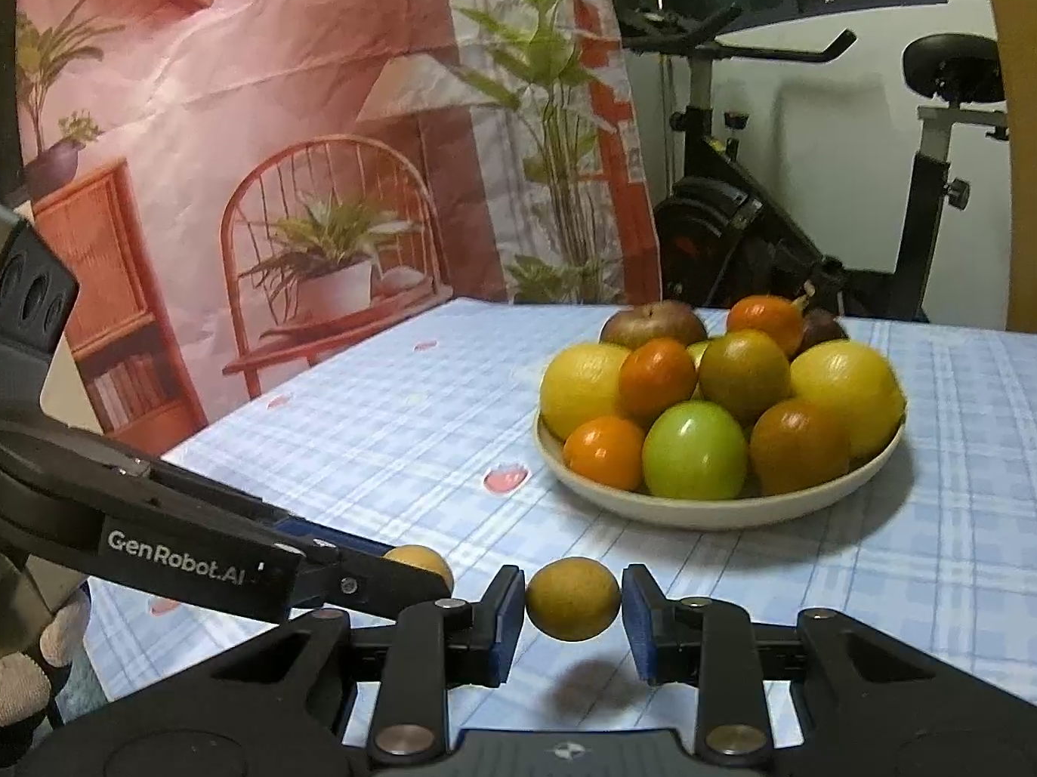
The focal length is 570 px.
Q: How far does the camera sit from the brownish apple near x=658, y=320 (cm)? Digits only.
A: 30.9
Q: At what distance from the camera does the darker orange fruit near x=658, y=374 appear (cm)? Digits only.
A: 23.8
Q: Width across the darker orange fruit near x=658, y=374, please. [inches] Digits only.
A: 1.4
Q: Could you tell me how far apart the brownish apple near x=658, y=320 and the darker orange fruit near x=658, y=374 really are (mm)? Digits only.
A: 81
